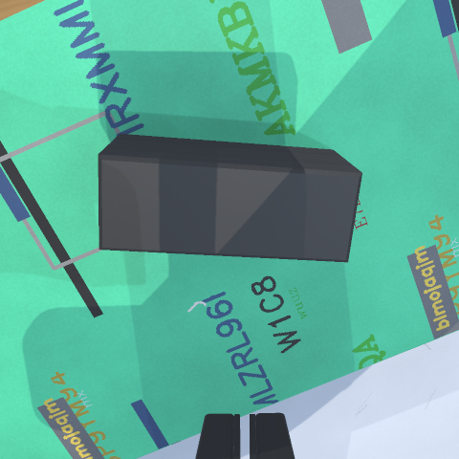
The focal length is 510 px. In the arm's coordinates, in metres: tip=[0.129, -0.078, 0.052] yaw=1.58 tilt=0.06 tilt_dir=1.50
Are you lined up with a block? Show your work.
Block: at (226, 199)
Going straight down, the gripper lands at: (231, 295)
Offset right in the image ≈ -0.003 m
Offset up in the image ≈ 0.047 m
Image right, in the arm's axes = (cos(yaw), sin(yaw)) = (cos(1.58), sin(1.58)) = (-0.009, 1.000)
Image up, in the arm's axes = (-sin(yaw), cos(yaw)) = (-1.000, -0.009)
Move = offset right × image right + offset up × image up = -0.003 × (-0.009, 1.000) + 0.047 × (-1.000, -0.009) = (-0.047, -0.003) m
New position = tip + move = (0.129, -0.078) + (-0.047, -0.003) = (0.082, -0.081) m
Distance to move = √((-0.047)² + (-0.003)²) = 0.047 m
Lined up (within 0.02 m)? 0.047 ≥ 0.02, so no
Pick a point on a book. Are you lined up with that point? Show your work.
Book: at (196, 331)
Going straight down, the gripper lands at: (231, 295)
Offset right in the image ≈ -0.013 m
Offset up in the image ≈ -0.014 m
Image right, in the arm's axes = (cos(yaw), sin(yaw)) = (cos(1.58), sin(1.58)) = (-0.009, 1.000)
Image up, in the arm's axes = (-sin(yaw), cos(yaw)) = (-1.000, -0.009)
Move = offset right × image right + offset up × image up = -0.013 × (-0.009, 1.000) + (-0.014) × (-1.000, -0.009) = (0.014, -0.013) m
New position = tip + move = (0.129, -0.078) + (0.014, -0.013) = (0.143, -0.091) m
Distance to move = √(0.014² + (-0.013)²) = 0.019 m
Lined up (within 0.02 m)? 0.019 < 0.02, so yes
